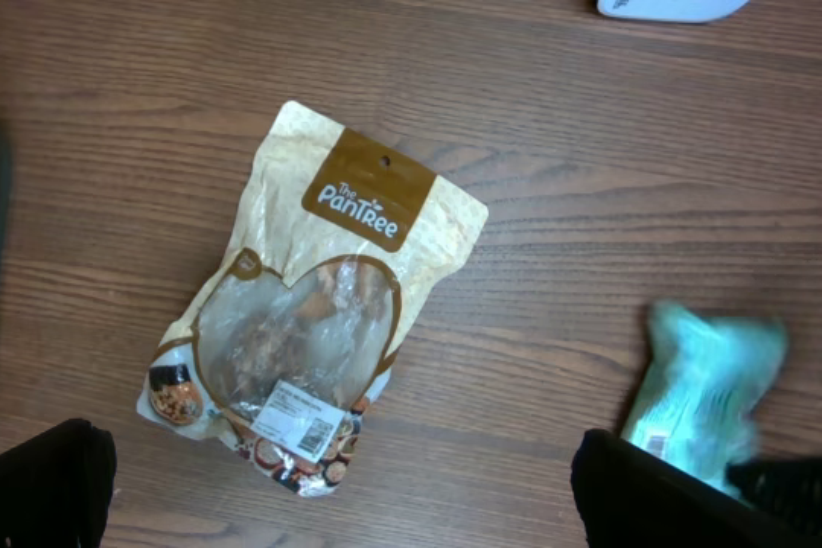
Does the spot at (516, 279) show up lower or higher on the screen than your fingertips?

Higher.

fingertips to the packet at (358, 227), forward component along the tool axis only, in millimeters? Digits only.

218

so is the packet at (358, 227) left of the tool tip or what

No.

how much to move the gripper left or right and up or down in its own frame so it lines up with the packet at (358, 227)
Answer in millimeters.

13 right, 36 down

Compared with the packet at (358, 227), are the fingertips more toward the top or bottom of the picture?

Bottom.

